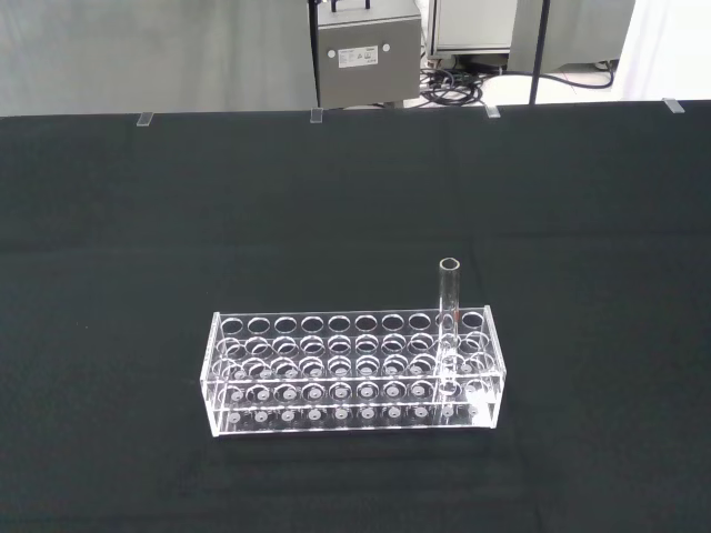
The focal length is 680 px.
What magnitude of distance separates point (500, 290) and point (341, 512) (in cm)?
31.0

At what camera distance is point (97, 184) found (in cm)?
90.3

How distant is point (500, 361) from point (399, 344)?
92 millimetres

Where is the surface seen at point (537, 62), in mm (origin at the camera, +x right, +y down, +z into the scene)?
(535, -617, 2052)

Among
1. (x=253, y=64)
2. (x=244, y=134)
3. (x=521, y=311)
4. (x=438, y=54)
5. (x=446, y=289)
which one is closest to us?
(x=446, y=289)

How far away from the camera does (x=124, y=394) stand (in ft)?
2.080

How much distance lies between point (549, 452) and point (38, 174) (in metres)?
0.738

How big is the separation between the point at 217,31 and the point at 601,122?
1.341 meters

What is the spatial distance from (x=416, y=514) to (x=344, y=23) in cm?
172.2

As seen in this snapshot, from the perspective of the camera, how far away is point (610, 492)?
554mm

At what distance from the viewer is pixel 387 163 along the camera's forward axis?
36.99 inches

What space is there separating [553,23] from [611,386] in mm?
1901

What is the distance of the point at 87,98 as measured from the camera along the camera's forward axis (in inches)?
82.31

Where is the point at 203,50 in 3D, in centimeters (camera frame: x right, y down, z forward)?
(-46.2, -65.0, 203.9)

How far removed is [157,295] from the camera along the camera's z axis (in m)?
0.737

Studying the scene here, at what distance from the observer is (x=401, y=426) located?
0.601 meters

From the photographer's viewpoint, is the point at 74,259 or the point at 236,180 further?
the point at 236,180

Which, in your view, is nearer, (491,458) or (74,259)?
(491,458)

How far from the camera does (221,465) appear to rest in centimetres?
57.5

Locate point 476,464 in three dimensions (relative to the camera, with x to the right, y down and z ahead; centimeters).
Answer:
(9.8, 16.6, 57.4)

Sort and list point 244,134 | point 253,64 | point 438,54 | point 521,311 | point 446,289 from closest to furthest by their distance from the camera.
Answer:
point 446,289 < point 521,311 < point 244,134 < point 253,64 < point 438,54

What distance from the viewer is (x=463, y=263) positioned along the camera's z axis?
0.775 m

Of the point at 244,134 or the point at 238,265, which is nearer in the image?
the point at 238,265
